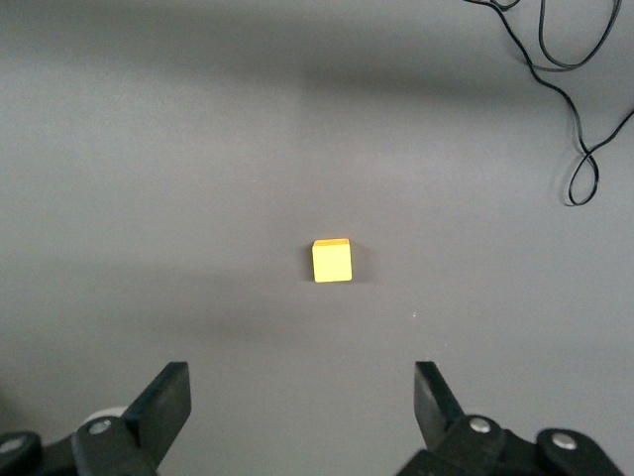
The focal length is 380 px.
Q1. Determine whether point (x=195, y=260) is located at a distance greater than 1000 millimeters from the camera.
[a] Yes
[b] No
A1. b

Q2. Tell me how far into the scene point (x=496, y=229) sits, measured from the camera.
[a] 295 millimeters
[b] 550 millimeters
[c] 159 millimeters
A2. b

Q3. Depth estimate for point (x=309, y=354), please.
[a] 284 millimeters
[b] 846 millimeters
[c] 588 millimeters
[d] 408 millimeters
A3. c

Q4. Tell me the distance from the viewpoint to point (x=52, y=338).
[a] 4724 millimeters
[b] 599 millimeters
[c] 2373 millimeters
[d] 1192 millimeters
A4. b

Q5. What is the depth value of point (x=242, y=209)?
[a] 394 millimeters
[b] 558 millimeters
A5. b

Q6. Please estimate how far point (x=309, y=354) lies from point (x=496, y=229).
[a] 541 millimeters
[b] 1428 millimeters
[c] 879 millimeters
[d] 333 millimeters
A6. d

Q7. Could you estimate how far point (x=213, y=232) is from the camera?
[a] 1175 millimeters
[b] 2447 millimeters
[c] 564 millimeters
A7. c

